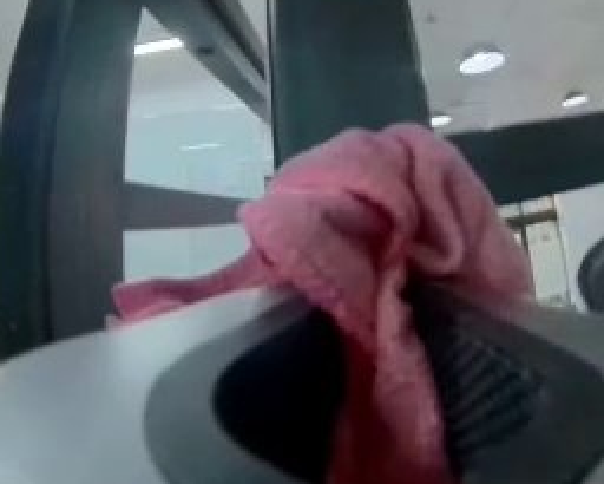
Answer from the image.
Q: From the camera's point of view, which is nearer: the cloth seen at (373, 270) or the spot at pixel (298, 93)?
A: cloth seen at (373, 270)
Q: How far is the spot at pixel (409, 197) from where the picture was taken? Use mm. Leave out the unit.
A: 95
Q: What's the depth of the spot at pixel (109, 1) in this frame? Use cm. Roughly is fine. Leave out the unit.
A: 15
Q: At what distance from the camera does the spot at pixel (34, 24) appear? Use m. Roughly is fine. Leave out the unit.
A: 0.13
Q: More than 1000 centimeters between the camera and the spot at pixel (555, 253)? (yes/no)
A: No.
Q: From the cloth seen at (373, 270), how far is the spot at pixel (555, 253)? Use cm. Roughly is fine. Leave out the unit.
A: 869
